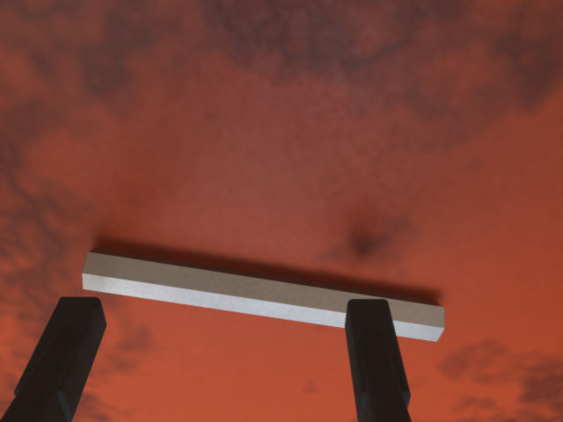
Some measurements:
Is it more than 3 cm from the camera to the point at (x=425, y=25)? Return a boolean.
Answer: True
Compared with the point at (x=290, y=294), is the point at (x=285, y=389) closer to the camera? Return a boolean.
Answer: False
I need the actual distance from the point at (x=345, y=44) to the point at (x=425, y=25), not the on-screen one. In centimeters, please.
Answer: Roughly 1.3 cm
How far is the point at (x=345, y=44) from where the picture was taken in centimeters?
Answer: Roughly 8.7 cm
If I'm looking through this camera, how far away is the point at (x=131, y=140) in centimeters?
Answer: Roughly 9.9 cm
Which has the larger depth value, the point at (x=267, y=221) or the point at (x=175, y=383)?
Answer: The point at (x=175, y=383)
